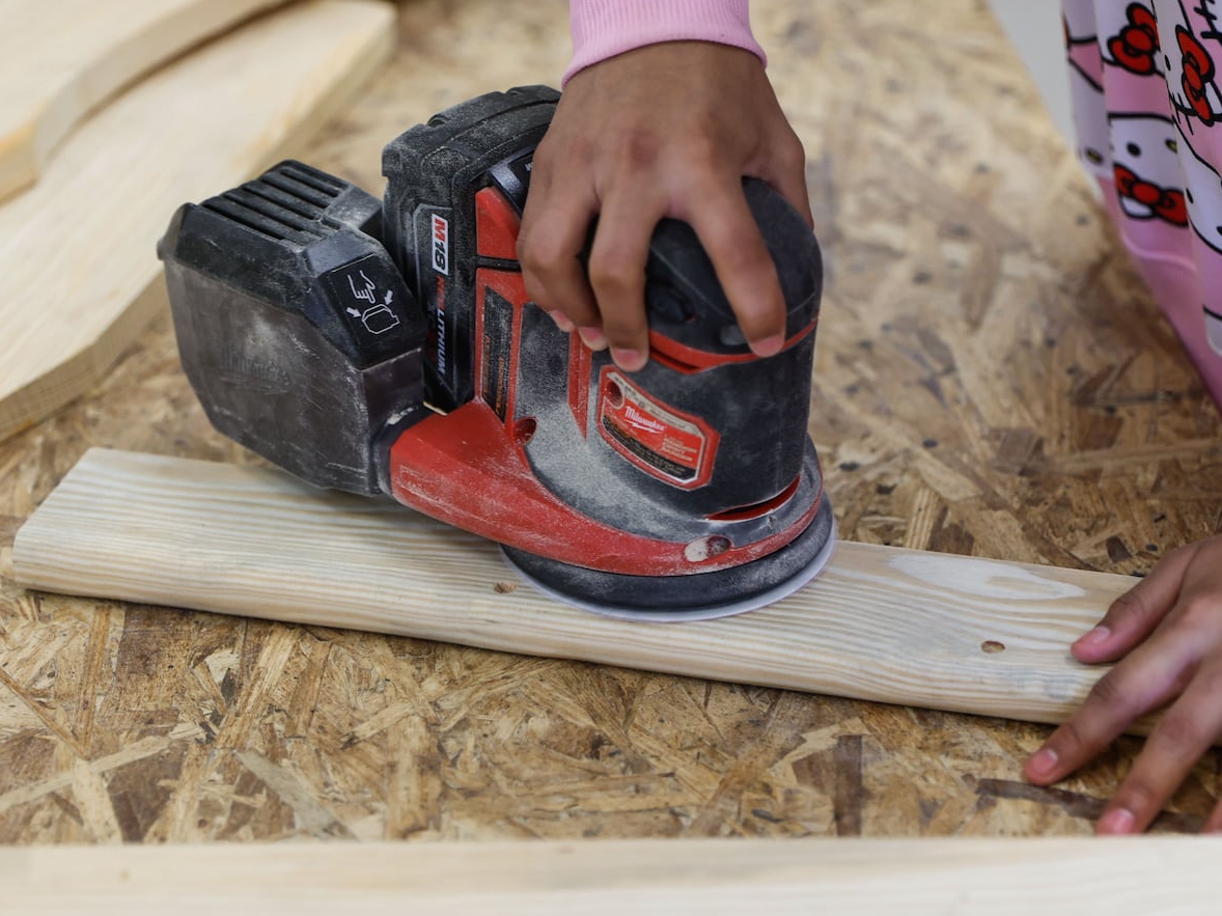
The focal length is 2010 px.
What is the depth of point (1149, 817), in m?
0.696
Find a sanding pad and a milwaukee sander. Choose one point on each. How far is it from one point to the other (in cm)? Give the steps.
Sanding pad: at (687, 588), depth ≈ 75.7 cm
Milwaukee sander: at (499, 378), depth ≈ 76.8 cm
Gap across the image ≈ 10.7 cm
Depth gap = 76.8 − 75.7 = 1.1 cm
Straight-line distance = √(gap across the image² + depth gap²) = √(10.7² + 1.1²) = 10.8 cm
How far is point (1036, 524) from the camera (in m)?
0.837
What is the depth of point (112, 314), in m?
0.909
